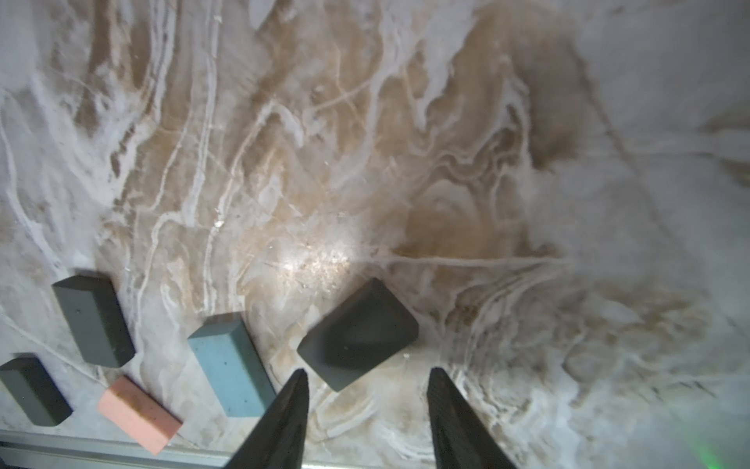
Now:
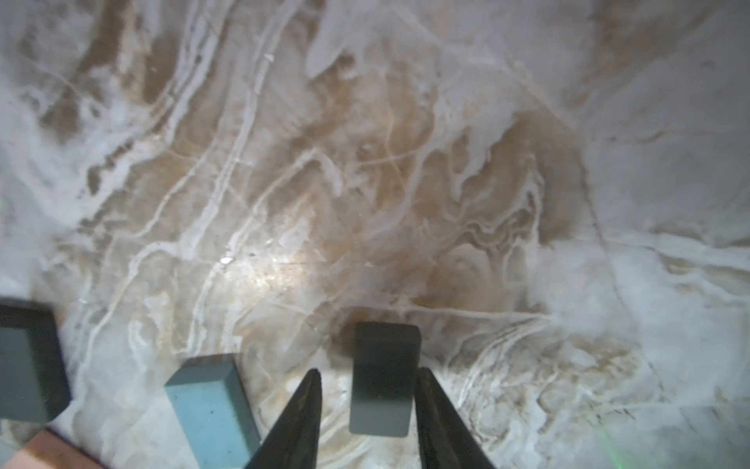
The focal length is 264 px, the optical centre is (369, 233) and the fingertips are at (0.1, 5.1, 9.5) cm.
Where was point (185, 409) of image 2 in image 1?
[205, 360]
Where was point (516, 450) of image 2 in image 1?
[545, 425]
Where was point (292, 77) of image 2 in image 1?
[240, 33]
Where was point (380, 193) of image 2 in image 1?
[340, 136]
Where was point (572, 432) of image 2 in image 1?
[619, 409]
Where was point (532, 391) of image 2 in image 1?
[554, 355]
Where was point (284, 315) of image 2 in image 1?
[275, 274]
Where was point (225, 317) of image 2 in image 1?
[228, 278]
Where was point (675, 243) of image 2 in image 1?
[744, 141]
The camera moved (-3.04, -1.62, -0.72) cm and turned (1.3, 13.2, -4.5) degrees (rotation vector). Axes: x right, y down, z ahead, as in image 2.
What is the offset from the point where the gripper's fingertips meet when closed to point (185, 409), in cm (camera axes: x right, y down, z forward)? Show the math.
Same point in image 1: (205, 360)
Lens distortion: small
Without the rotation = (205, 360) rotated by (-1.3, -13.2, 4.5) degrees = (89, 376)
Disparity in x = 89 - 185 = -96 px
Pixels from centre = 89 - 369 = -280 px
Depth = (focal length * move right - pixels from centre * move ahead) / disparity = (264 * (-3.04) - (-280) * (-0.72)) / (-96) = (-802.56 - 201.6) / (-96) = -1004.16 / (-96) = 10.5 cm
Right of the camera ~ -7.4 cm
Down from the camera ~ 6.6 cm
Offset = (right, down, depth) - fingertips = (-7.4, 6.6, 10.5) - (0.1, 5.1, 9.5) = (-7.5, 1.5, 1.0) cm
If I closed now, would that point be between the fingertips? no
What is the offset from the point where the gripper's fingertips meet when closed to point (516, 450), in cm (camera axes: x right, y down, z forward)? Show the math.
Same point in image 1: (545, 425)
Lens distortion: small
Without the rotation = (545, 425) rotated by (-1.3, -13.2, 4.5) degrees = (456, 423)
Disparity in x = 456 - 516 = -60 px
Pixels from centre = 456 - 369 = 87 px
Depth = (focal length * move right - pixels from centre * move ahead) / disparity = (264 * (-3.04) - 87 * (-0.72)) / (-60) = (-802.56 - (-62.64)) / (-60) = -739.92 / (-60) = 12.3 cm
Right of the camera ~ 6.9 cm
Down from the camera ~ 9.5 cm
Offset = (right, down, depth) - fingertips = (6.9, 9.5, 12.3) - (0.1, 5.1, 9.5) = (6.8, 4.4, 2.8) cm
If I closed now, would that point be between the fingertips? no
